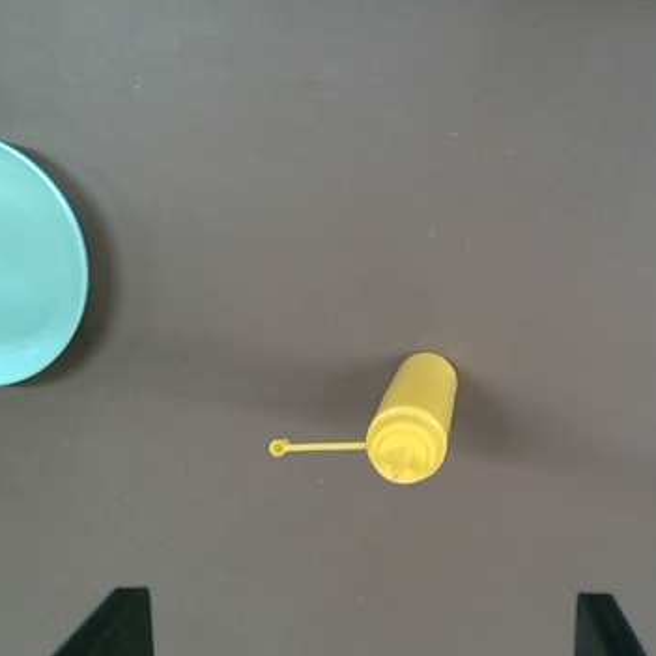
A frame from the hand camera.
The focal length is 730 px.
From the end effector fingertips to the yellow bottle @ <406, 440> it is 25 cm.
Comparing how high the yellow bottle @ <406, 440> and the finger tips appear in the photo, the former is higher.
